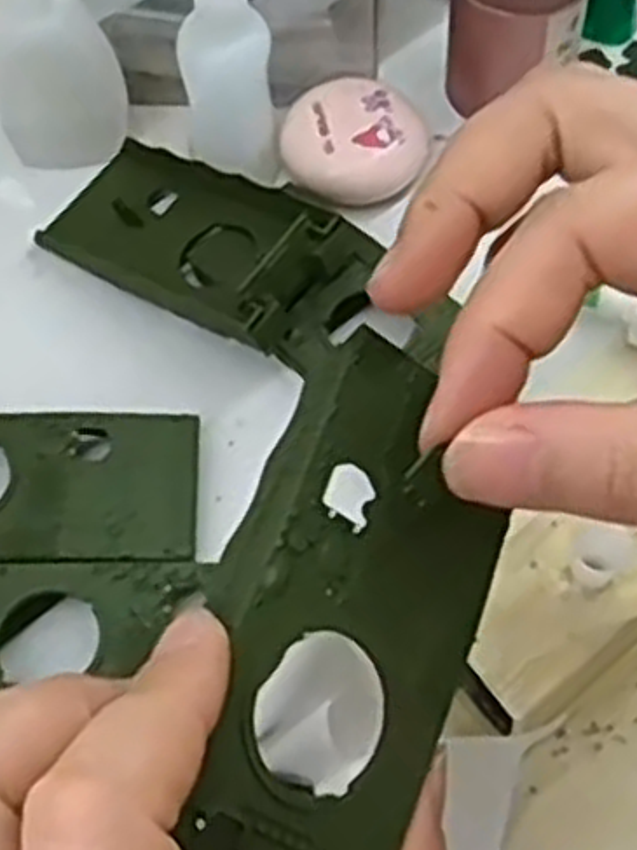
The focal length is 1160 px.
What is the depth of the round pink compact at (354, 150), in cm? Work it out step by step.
Edge pixels: (277, 142), (430, 142)
True span ≈ 5.1 cm
Span in the image = 430 - 277 = 153 px
Distance = focal length × true span / span in the image = 1160 × 5.1 / 153 = 38.7 cm
